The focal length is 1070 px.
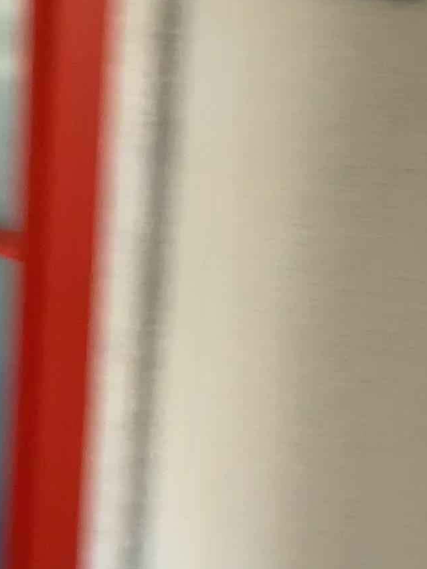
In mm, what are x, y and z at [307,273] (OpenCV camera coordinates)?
(90, -11, 1028)

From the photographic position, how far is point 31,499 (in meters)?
1.49

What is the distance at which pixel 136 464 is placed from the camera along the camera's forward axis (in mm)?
1217

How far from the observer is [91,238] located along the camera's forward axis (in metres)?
1.28

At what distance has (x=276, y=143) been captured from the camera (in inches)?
39.8

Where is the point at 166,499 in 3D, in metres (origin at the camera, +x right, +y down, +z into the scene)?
(-0.05, 0.23, 1.22)

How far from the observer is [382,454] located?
1015mm

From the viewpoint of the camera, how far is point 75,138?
4.13ft

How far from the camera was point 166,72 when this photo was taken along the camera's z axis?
1064 mm

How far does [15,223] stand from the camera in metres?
1.35

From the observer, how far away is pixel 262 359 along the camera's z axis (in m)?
1.08
